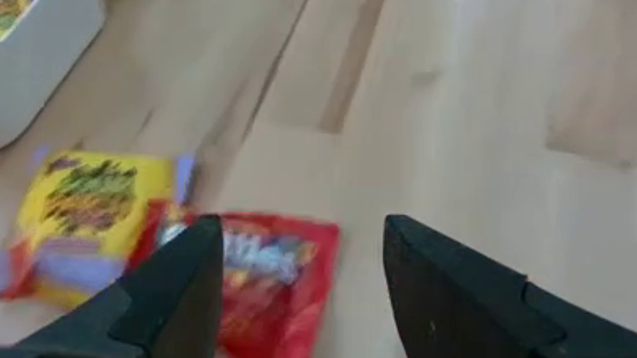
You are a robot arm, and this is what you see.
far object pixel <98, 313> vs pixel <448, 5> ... pixel <448, 5>
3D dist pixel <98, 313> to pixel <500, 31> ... 26.6 centimeters
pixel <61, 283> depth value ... 20.4 centimeters
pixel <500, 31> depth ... 28.2 centimeters
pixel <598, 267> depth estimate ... 21.3 centimeters
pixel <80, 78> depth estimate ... 28.5 centimeters
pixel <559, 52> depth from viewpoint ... 27.1 centimeters
